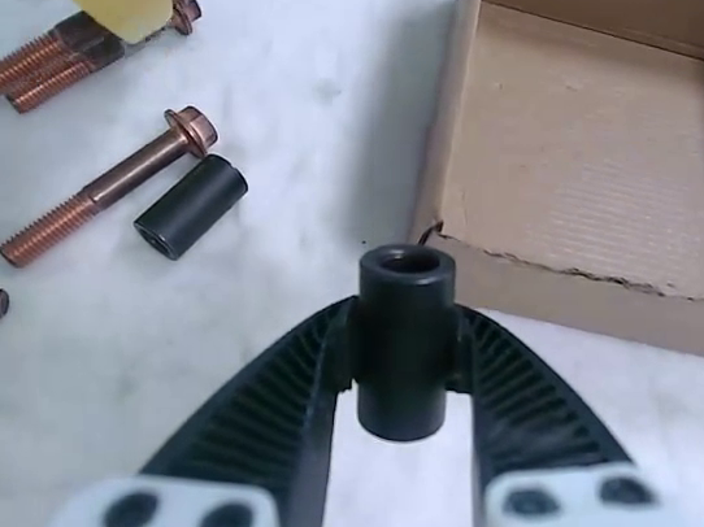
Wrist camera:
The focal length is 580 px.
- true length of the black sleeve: 43 millimetres
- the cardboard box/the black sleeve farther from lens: the cardboard box
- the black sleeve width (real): 24 millimetres
